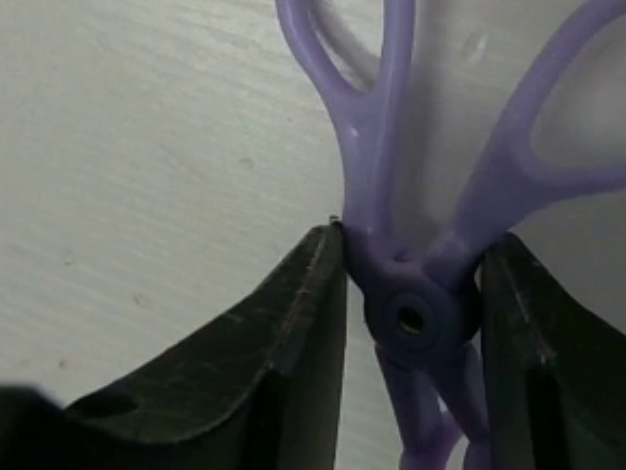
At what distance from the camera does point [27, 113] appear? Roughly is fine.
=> Approximately 17 cm
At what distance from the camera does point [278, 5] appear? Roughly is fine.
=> Approximately 14 cm
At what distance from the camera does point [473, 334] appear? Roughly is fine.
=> Approximately 14 cm
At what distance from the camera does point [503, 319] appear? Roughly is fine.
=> Approximately 10 cm
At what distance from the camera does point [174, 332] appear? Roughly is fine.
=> Approximately 18 cm
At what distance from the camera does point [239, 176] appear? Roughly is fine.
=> Approximately 16 cm
